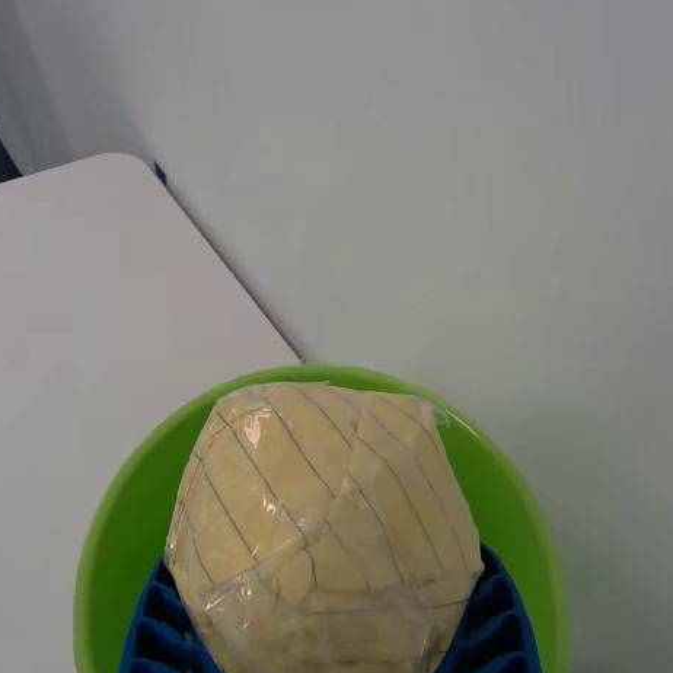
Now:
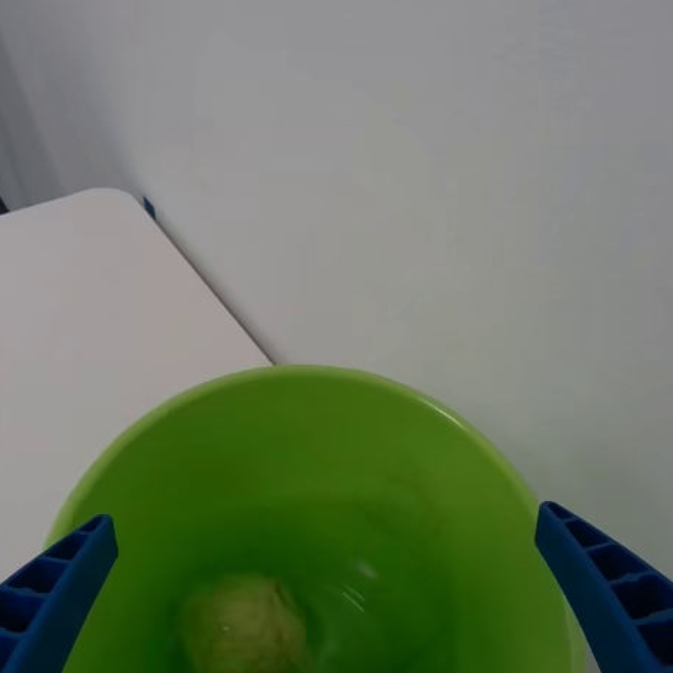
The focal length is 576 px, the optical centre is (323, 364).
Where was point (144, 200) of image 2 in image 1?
[155, 165]
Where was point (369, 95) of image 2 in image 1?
[388, 88]
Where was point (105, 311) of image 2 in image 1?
[118, 280]
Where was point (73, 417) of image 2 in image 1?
[89, 386]
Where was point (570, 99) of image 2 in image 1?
[588, 115]
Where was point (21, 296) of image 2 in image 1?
[35, 263]
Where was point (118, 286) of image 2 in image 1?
[130, 254]
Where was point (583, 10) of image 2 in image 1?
[606, 30]
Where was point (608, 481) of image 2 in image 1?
[602, 473]
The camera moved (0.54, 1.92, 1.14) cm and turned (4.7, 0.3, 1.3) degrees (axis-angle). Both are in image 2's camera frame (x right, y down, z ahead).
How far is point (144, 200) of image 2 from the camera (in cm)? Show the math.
Same point in image 1: (155, 165)
Lens distortion: small
Corrected for the turn = (155, 165) rotated by (-4.7, -0.3, -1.3) degrees = (152, 220)
Parallax in y = 220 - 200 = 20 px
Pixels from centre = 220 - 364 = -144 px
Depth = (focal length × move down - pixels from centre × move ahead) / parallax = (576 × 1.92 - (-144) × 1.14) / 20 = (1105.92 - (-164.16)) / 20 = 1270.08 / 20 = 63.5 cm
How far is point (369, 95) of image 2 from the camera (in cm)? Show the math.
Same point in image 1: (388, 88)
Lens distortion: small
Corrected for the turn = (388, 88) rotated by (-4.7, -0.3, -1.3) degrees = (377, 143)
Parallax in y = 143 - 95 = 48 px
Pixels from centre = 143 - 364 = -221 px
Depth = (focal length × move down - pixels from centre × move ahead) / parallax = (576 × 1.92 - (-221) × 1.14) / 48 = (1105.92 - (-251.94)) / 48 = 1357.86 / 48 = 28.3 cm
